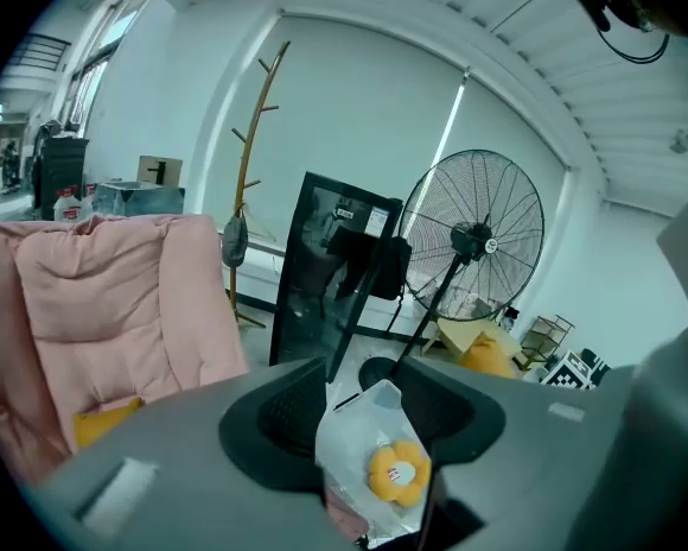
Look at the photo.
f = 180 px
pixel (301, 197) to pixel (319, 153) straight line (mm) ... 790
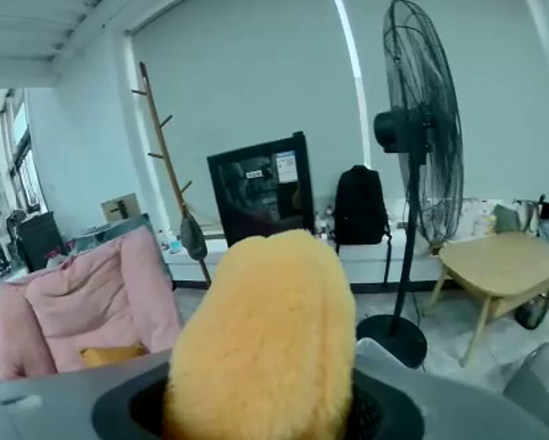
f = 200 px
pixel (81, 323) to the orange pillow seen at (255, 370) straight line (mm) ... 744
